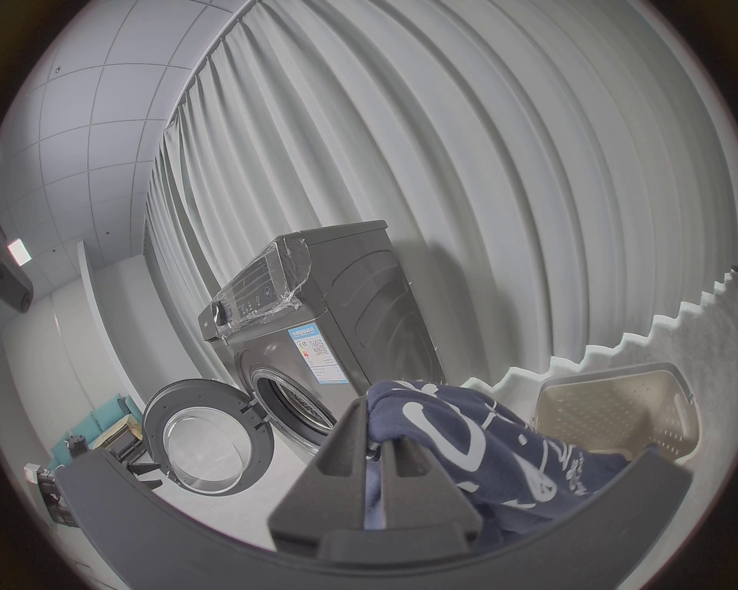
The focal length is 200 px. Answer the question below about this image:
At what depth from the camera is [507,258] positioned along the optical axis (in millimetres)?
646

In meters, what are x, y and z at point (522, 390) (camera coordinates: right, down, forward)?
(0.674, 0.424, 0.698)

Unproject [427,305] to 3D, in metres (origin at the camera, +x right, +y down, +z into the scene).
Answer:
(0.236, 0.046, 0.807)

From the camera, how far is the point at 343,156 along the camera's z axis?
699mm

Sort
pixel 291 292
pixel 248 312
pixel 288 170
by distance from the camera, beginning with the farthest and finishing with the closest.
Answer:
pixel 288 170 > pixel 248 312 > pixel 291 292

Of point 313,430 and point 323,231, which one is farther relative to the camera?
point 313,430

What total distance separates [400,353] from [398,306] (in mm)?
121

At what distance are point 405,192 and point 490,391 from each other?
0.962m

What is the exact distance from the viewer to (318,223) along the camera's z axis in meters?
0.916

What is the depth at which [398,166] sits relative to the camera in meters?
0.675

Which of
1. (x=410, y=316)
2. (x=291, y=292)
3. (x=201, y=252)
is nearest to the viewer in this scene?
(x=291, y=292)

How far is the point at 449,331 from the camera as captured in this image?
0.827 meters

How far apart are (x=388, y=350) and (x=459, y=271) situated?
1.480ft

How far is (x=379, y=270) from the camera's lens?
18.75 inches

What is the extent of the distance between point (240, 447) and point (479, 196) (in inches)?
47.80

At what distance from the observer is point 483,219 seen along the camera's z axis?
65.4 cm

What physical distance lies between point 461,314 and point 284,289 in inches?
28.41

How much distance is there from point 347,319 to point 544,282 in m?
0.764

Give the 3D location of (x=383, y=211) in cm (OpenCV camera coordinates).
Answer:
(5.0, -31.7, 72.6)

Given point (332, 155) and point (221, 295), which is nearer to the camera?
point (221, 295)

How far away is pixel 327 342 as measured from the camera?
0.927ft

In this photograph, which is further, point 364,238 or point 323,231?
point 364,238

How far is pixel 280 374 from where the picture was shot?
1.370ft
